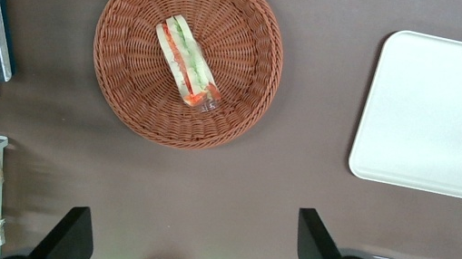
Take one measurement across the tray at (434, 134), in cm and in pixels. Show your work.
True size ≈ 26.7 cm
Opposite edges: (428, 190), (458, 42)
Size in pixels = √((458 - 428)² + (190 - 42)²) = 151 px
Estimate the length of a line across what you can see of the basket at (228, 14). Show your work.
True size ≈ 29.1 cm
Opposite edges: (94, 53), (281, 53)
Size in pixels = 281 - 94 = 187 px
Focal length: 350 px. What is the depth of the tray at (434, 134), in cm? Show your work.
Depth = focal length × true size / size in pixels = 350 × 26.7 / 151 = 61.9 cm
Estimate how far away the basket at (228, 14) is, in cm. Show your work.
Depth = focal length × true size / size in pixels = 350 × 29.1 / 187 = 54.5 cm
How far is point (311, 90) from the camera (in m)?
0.604
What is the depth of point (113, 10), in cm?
53.4
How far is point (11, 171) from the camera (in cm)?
66.0
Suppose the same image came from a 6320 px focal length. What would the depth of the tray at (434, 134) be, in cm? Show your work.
Depth = focal length × true size / size in pixels = 6320 × 26.7 / 151 = 1117.5 cm
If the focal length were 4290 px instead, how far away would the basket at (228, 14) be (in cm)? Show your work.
Depth = focal length × true size / size in pixels = 4290 × 29.1 / 187 = 667.6 cm
